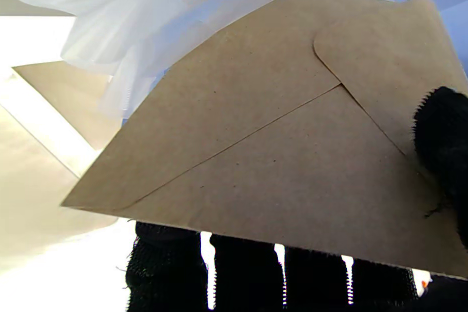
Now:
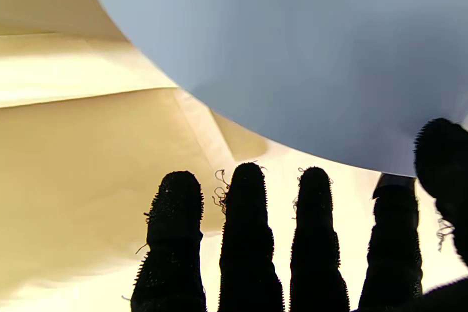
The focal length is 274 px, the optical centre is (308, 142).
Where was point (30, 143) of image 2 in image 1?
out of view
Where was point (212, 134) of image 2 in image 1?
[54, 123]
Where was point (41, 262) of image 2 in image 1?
out of view
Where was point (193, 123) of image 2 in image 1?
[21, 114]
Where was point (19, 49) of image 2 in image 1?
out of view
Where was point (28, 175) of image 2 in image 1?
out of view
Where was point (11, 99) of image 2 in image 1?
out of view
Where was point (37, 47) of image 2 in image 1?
out of view
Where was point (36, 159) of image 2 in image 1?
out of view
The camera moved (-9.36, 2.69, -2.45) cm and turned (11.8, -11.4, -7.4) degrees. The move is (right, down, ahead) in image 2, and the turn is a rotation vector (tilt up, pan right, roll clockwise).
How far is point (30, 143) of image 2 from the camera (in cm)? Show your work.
In image 1: out of view, so can't triangulate
Depth by eye ≈ 29.9 cm
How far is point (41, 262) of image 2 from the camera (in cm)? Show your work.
In image 1: out of view, so can't triangulate
Depth by eye ≈ 28.7 cm
